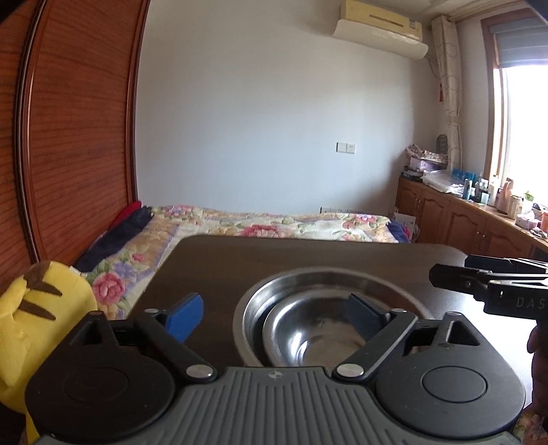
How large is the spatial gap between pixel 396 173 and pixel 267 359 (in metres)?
2.380

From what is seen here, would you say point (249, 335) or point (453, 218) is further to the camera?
point (453, 218)

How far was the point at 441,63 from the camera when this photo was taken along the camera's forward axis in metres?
1.500

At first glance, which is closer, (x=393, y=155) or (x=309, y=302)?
(x=309, y=302)

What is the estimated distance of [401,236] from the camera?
132.0 cm

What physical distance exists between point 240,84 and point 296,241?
5.929 feet

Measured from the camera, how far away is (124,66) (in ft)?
2.687

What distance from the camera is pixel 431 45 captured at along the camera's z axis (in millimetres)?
1607

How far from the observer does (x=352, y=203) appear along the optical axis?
2243mm

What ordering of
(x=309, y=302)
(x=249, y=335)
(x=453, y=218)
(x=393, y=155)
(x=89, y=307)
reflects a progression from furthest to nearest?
(x=393, y=155), (x=453, y=218), (x=89, y=307), (x=309, y=302), (x=249, y=335)

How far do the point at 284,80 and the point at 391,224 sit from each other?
140.2cm

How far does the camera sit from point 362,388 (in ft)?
0.176

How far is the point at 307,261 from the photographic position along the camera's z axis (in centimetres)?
45.2

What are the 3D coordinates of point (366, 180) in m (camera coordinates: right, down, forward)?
(0.808, -0.536, 2.170)

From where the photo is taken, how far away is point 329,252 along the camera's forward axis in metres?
0.491

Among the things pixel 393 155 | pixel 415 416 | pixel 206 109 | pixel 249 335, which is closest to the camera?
pixel 415 416

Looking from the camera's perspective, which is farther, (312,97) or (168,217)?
(312,97)

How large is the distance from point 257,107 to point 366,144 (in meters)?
0.986

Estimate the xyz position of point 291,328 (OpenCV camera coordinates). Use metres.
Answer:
(0.014, 0.081, 0.224)

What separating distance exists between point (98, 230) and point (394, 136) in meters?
2.312

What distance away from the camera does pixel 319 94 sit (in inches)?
73.27

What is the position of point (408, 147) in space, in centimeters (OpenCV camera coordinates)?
(121.8, -85.9, 204.3)

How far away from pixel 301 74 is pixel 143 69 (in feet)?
4.474
